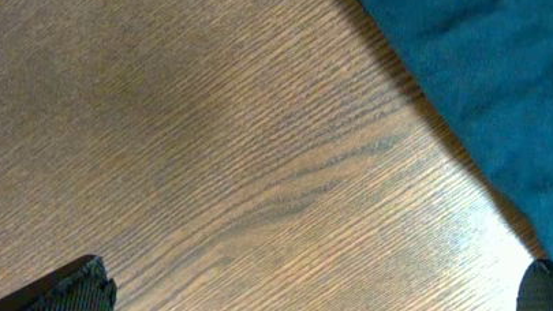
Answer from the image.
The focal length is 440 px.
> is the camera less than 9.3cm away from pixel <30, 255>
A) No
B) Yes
A
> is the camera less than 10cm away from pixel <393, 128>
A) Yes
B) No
B
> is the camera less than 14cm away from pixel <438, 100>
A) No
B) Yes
A
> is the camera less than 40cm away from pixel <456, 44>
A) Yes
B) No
A
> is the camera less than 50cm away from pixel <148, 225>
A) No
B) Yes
B
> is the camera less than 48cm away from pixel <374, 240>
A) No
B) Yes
B
